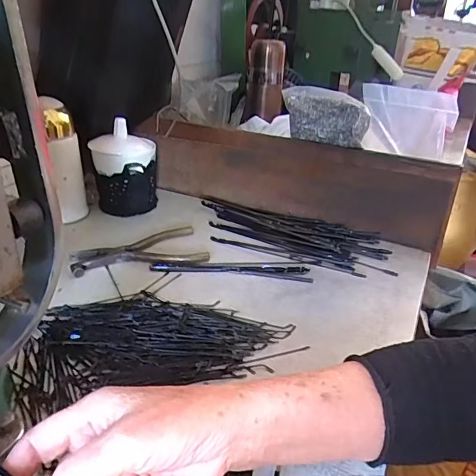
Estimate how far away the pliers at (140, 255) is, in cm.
52.5
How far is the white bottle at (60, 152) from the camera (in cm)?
56.4
